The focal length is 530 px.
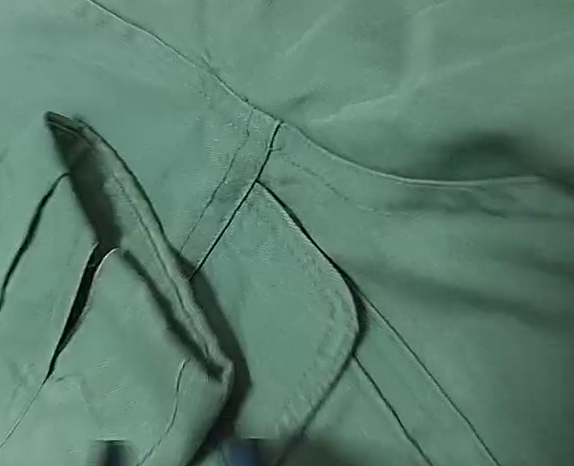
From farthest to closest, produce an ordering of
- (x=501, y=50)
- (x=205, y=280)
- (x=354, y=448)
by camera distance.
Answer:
(x=205, y=280)
(x=354, y=448)
(x=501, y=50)

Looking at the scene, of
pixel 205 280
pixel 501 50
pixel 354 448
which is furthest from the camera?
pixel 205 280

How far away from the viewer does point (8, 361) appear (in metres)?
0.175

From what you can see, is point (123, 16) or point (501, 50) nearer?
point (501, 50)

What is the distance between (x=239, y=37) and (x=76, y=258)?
86 mm

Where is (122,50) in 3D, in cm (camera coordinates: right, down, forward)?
(-5.1, -6.3, 16.3)

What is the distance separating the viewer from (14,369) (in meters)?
0.172

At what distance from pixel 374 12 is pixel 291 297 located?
0.075 m

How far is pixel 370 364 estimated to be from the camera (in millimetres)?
127

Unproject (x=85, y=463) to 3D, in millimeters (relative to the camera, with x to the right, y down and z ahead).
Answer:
(-65, 75, 150)

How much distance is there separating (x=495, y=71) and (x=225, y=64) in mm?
76

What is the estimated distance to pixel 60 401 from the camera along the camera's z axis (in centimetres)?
16.0

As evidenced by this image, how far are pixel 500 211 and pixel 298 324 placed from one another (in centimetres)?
5.9

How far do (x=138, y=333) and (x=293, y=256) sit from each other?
0.172ft

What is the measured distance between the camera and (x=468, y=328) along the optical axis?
11.7 centimetres

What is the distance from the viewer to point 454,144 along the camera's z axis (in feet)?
0.363

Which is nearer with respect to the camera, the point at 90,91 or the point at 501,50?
the point at 501,50

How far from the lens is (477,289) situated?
4.60 inches

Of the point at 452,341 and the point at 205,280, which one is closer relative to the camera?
the point at 452,341

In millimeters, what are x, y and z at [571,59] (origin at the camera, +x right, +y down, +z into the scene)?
(62, -39, 96)

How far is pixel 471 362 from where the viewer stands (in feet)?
0.378

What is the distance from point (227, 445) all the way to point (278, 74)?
0.335ft

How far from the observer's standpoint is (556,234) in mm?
107
